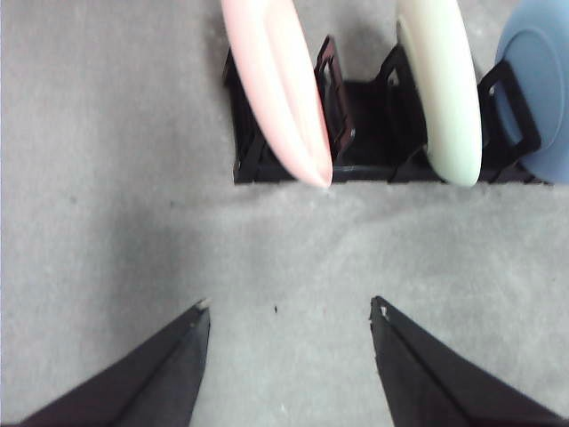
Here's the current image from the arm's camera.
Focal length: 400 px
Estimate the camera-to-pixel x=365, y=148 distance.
Roughly 41.7 cm.
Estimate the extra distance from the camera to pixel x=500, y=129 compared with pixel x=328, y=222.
Roughly 7.8 cm.
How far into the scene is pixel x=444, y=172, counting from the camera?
Roughly 34.3 cm.
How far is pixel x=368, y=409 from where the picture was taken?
Roughly 32.7 cm.
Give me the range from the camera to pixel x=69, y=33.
Roughly 37.0 cm.
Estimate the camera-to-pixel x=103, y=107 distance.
Roughly 35.3 cm.
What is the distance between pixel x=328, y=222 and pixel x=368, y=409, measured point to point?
Roughly 16.1 cm.
